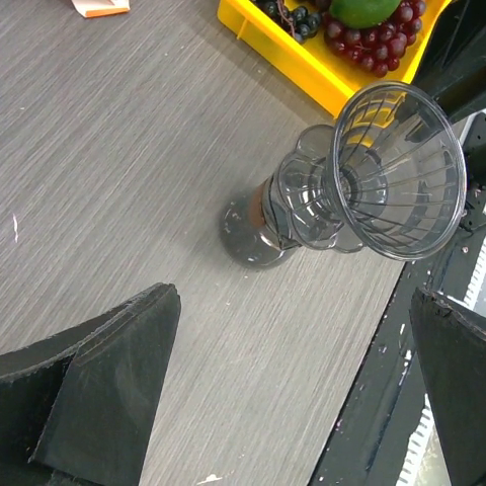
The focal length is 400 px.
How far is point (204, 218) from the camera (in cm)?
41.9
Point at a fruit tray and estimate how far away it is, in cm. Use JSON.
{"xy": [327, 78], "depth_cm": 44.3}
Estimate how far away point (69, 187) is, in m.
0.37
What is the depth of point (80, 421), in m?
0.08
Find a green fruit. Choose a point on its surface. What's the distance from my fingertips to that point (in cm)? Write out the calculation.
Where the fingertips would meet: pixel (293, 294), depth ≈ 14.9 cm
Green fruit: pixel (358, 14), depth ≈ 46.3 cm
Forward = object depth − fingertip depth = 46.3 − 14.9 = 31.4 cm
Right of the fingertips ≈ 6.9 cm
Down from the fingertips ≈ -28.9 cm
Distance = √(forward² + right² + down²) = √(31.4² + 6.9² + (-28.9)²) = 43.2 cm
